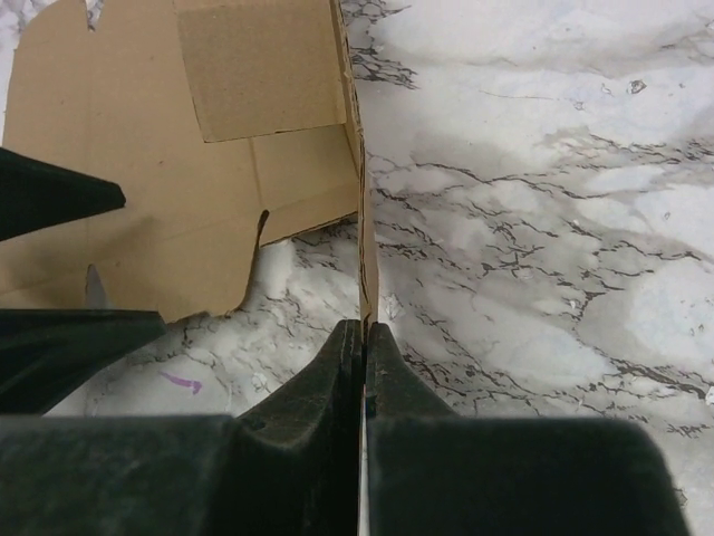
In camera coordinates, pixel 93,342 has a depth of 17.9 centimeters.
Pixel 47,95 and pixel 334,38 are 25.4 centimeters apart.
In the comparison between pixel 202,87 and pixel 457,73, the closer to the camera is pixel 202,87.
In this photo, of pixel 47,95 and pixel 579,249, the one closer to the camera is pixel 579,249.
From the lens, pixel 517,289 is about 19.3 centimeters away.
